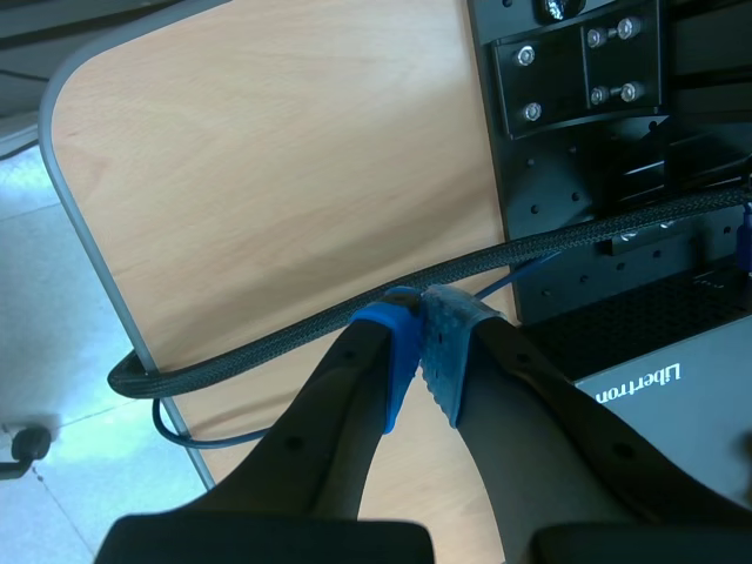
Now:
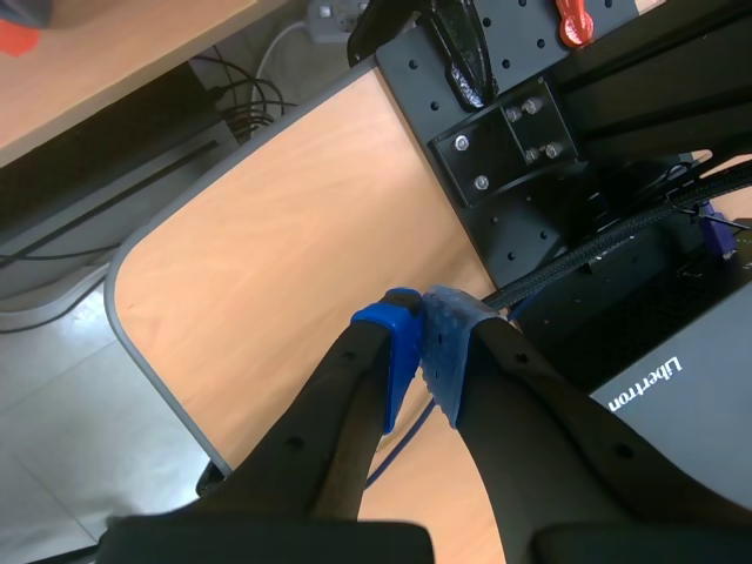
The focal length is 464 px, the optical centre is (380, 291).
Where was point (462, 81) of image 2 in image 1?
out of view
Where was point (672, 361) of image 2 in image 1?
[674, 367]
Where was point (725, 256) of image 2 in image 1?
[750, 274]
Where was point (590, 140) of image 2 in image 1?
[683, 88]
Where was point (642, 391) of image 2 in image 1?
[633, 391]
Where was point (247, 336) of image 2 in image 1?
[210, 214]
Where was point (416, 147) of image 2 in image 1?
[470, 45]
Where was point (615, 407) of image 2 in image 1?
[602, 399]
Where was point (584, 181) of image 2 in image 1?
[637, 149]
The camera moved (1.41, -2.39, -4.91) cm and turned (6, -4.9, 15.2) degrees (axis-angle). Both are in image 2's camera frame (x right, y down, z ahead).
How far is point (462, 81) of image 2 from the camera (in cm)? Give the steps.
In image 1: out of view, so can't triangulate
Depth by eye: about 31.2 cm
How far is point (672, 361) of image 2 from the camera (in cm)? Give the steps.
In image 1: (674, 367)
Lens distortion: small
Corrected for the turn = (674, 367) rotated by (-6, 4.9, -15.2) degrees = (755, 331)
Disparity in x = 755 - 672 = 83 px
Pixels from centre = 755 - 380 = 375 px
Depth = (focal length * move right - pixels from centre * move ahead) / disparity = (464 * 1.41 - 375 * (-4.91)) / 83 = (654.24 - (-1841.25)) / 83 = 2495.49 / 83 = 30.1 cm
